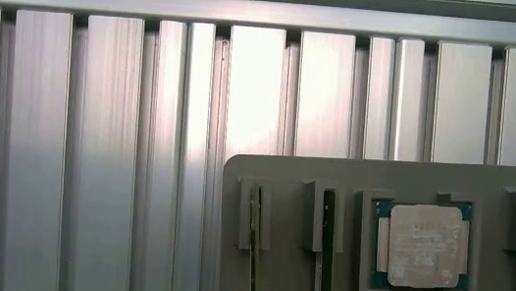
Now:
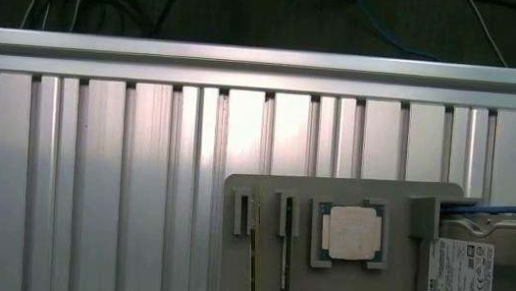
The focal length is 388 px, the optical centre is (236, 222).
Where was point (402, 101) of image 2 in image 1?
[494, 46]
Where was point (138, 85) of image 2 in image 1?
[92, 18]
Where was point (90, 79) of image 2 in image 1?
[18, 9]
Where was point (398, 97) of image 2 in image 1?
[488, 39]
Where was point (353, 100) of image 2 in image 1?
[420, 43]
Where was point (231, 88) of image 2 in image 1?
[233, 25]
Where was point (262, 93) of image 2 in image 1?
[281, 33]
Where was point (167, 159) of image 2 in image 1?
[136, 134]
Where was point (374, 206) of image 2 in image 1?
[458, 205]
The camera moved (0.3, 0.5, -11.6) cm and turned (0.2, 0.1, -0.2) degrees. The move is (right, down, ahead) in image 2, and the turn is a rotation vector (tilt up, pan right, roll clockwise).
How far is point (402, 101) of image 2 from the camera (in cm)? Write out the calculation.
Same point in image 1: (494, 46)
Lens distortion: small
Corrected for the turn = (494, 46) rotated by (-0.2, -0.1, 0.2) degrees = (493, 49)
Parallax in x = 493 - 402 = 91 px
Pixels from centre = 493 - 236 = 257 px
Depth = (focal length * move right - pixels from centre * move ahead) / parallax = (388 * 0.3 - 257 * (-11.6)) / 91 = (116.4 - (-2981.2)) / 91 = 3097.6 / 91 = 34.0 cm
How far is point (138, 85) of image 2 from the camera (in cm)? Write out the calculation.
Same point in image 1: (92, 18)
Lens distortion: small
Corrected for the turn = (92, 18) rotated by (-0.2, -0.1, 0.2) degrees = (92, 19)
Parallax in y = 19 - 85 = -66 px
Pixels from centre = 19 - 222 = -203 px
Depth = (focal length * move down - pixels from centre * move ahead) / parallax = (388 * 0.5 - (-203) * (-11.6)) / (-66) = (194 - 2354.8) / (-66) = -2160.8 / (-66) = 32.7 cm
